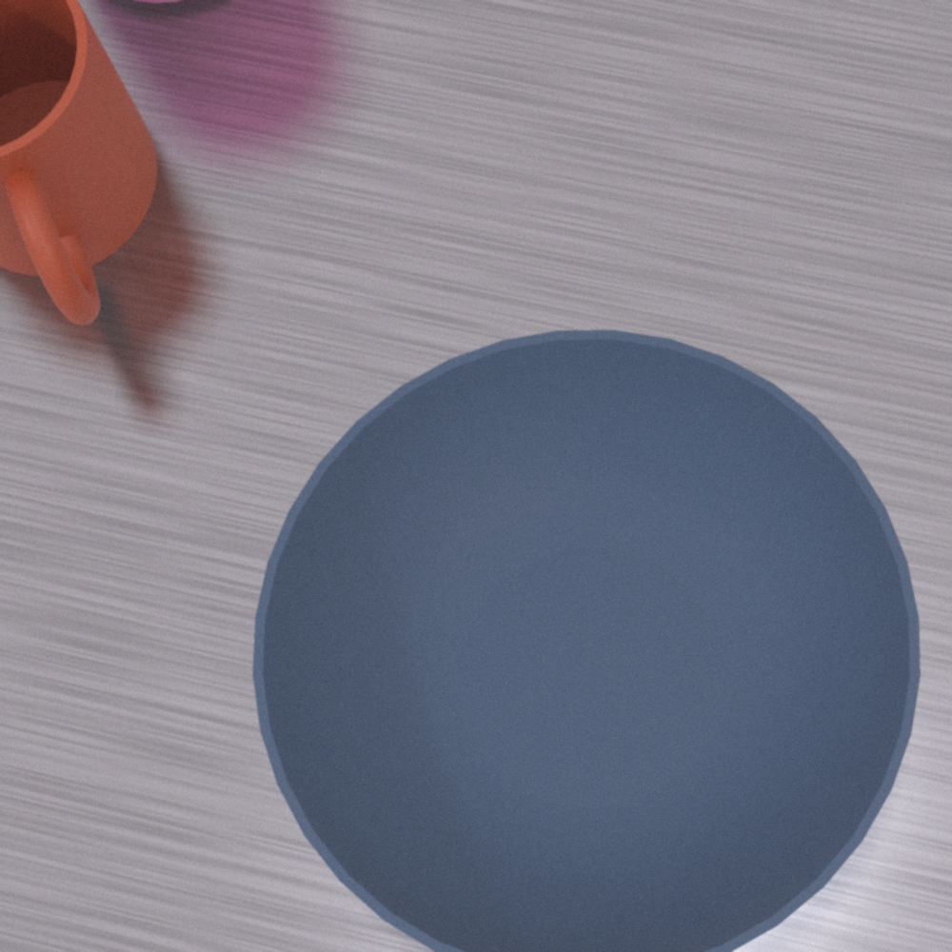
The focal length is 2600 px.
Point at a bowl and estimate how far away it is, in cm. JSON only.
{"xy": [586, 651], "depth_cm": 79.3}
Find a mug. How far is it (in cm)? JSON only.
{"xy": [67, 152], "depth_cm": 77.5}
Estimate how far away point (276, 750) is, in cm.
74.9
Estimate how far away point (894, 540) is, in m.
0.749
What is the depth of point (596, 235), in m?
0.833
